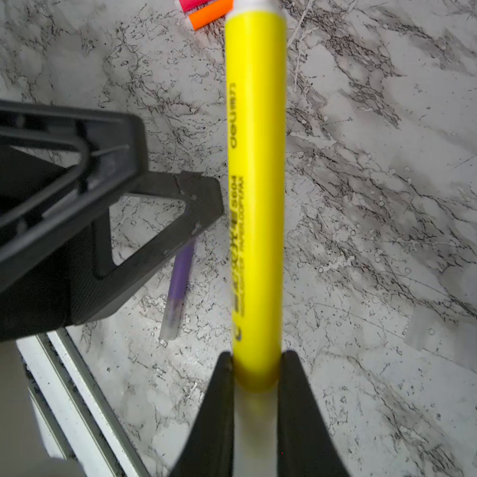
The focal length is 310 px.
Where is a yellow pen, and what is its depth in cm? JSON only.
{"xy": [256, 21], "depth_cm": 6.7}
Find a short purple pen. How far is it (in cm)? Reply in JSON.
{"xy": [171, 321], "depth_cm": 28.7}
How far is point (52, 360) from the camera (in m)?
0.297
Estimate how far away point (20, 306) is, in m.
0.109
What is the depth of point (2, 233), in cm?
7.2
